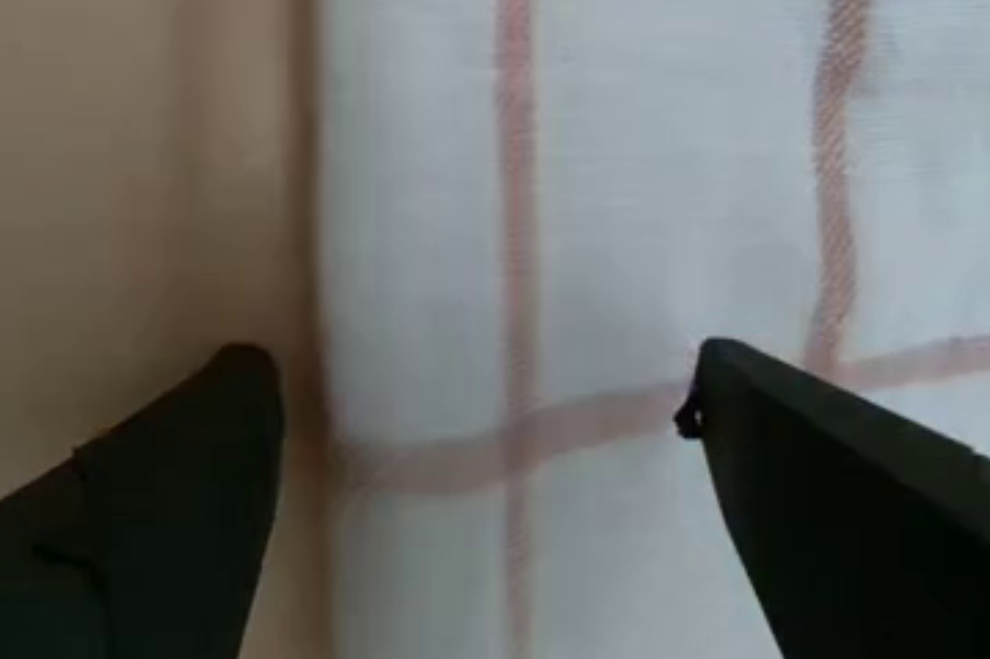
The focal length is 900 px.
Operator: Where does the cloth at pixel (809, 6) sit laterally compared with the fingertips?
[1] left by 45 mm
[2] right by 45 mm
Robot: [2]
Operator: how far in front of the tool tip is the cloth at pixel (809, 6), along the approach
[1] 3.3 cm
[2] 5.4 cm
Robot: [1]
